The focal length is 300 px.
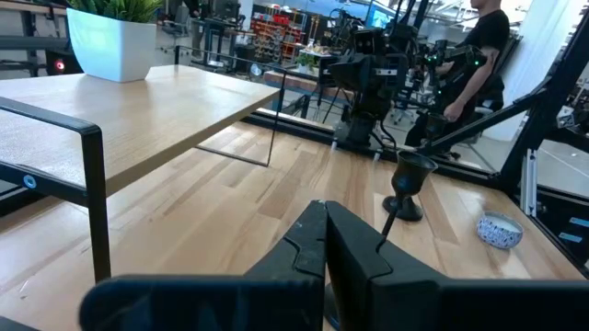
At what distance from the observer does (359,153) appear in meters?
0.755

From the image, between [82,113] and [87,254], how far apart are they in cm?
15.0

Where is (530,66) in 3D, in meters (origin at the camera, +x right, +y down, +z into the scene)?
(2.502, -1.083, 3.149)

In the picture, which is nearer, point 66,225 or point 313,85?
point 66,225

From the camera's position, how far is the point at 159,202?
0.406 meters

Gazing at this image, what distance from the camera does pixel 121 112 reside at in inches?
10.45

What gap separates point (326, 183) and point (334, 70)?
0.687 ft

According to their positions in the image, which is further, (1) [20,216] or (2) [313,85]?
(2) [313,85]

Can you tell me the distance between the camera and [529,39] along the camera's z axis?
3.180 metres

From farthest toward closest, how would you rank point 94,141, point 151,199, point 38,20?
point 38,20 > point 151,199 > point 94,141

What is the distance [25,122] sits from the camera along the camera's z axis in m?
0.208

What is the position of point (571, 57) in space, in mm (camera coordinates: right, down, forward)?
(518, -208, 557)

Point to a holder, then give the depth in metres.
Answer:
(408,184), 0.242 metres

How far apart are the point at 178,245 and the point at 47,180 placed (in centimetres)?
19.7

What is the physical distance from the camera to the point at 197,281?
0.117ft

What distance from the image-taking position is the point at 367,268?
0.062 metres

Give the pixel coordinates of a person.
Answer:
[490, 33]

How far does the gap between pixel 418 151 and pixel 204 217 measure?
1.854 ft

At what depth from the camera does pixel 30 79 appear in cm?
29.2
